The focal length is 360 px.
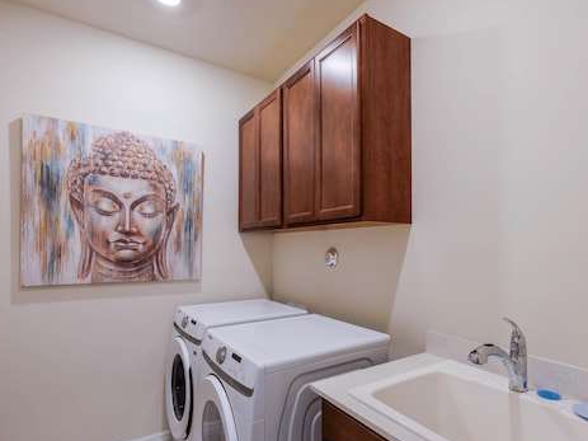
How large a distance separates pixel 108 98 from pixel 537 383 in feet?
8.74

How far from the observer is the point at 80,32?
231 centimetres

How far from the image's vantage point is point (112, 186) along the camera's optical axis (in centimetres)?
232

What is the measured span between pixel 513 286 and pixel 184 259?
2013 millimetres

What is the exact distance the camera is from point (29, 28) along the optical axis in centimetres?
219

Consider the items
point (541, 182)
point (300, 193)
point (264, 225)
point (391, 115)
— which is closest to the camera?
point (541, 182)

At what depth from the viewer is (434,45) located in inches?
59.4

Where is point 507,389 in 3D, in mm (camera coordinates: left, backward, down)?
(-699, -1089, 551)

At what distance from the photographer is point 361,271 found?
1935 mm

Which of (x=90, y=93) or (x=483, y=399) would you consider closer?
(x=483, y=399)

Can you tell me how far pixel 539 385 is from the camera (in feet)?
3.57

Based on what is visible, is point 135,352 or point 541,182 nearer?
point 541,182

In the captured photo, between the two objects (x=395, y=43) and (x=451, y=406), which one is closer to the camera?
(x=451, y=406)

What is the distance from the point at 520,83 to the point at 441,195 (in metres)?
0.50

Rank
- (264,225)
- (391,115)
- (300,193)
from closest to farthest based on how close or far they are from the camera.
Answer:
1. (391,115)
2. (300,193)
3. (264,225)

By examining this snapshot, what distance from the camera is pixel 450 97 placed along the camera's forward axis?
143 centimetres

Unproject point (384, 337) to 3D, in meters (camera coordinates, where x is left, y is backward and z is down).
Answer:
(-0.42, -1.58, 0.53)

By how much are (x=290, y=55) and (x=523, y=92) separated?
5.68 feet

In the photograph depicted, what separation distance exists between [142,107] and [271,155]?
0.94 m

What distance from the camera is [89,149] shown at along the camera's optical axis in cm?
227

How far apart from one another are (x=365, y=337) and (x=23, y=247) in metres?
1.89

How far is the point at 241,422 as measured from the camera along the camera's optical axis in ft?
4.17

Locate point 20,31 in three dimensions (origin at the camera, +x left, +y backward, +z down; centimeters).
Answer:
(149, -217, -105)
